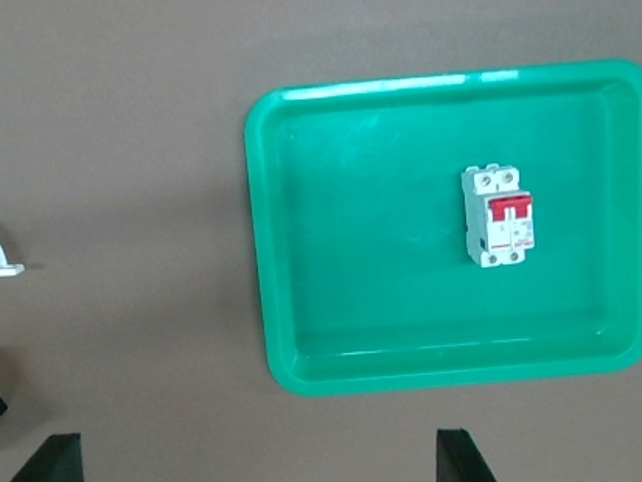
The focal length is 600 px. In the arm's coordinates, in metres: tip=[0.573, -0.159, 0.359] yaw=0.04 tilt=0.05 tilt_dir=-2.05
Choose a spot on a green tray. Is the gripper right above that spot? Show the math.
Green tray: pixel (296, 361)
Going straight down, the gripper lands at: (293, 224)
Offset right in the picture ~ 0.001 m
Offset up in the picture ~ -0.120 m
Picture right, in the arm's axes = (cos(yaw), sin(yaw)) = (cos(0.04), sin(0.04)) = (0.999, 0.040)
Picture up, in the arm's axes = (-sin(yaw), cos(yaw)) = (-0.040, 0.999)
Move = offset right * picture right + offset up * picture up = 0.001 * (0.999, 0.040) + (-0.120) * (-0.040, 0.999) = (0.006, -0.120) m
New position = tip + move = (0.573, -0.159) + (0.006, -0.120) = (0.579, -0.279) m
Length of the move = sqrt(0.006**2 + (-0.120)**2) = 0.120 m
Lined up (within 0.02 m)? 0.120 >= 0.02, so no
